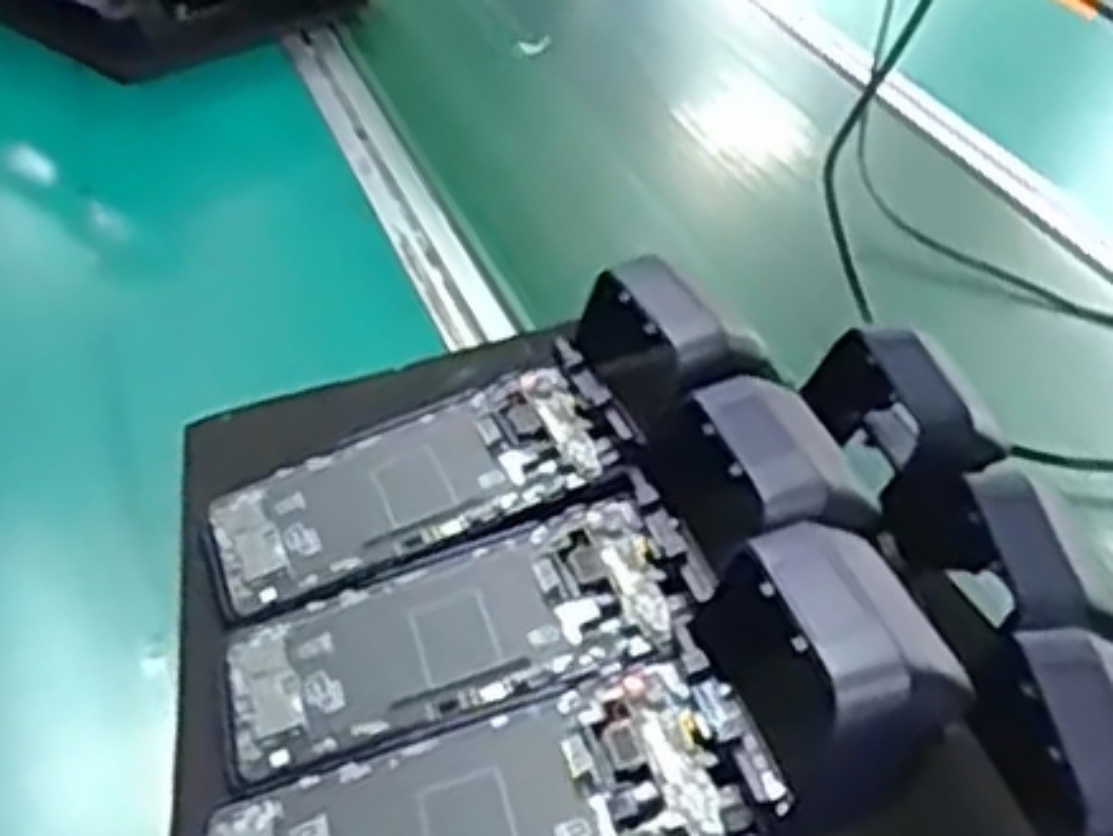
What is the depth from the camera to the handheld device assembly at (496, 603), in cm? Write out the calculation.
Opposite edges: (223, 664), (684, 513)
True size across the line of sight ≈ 16.7 cm
Size in the image = √((684 - 223)² + (664 - 513)²) = 485 px
Focal length ≈ 1460 px
Depth = focal length × true size / size in the image = 1460 × 16.7 / 485 = 50.3 cm
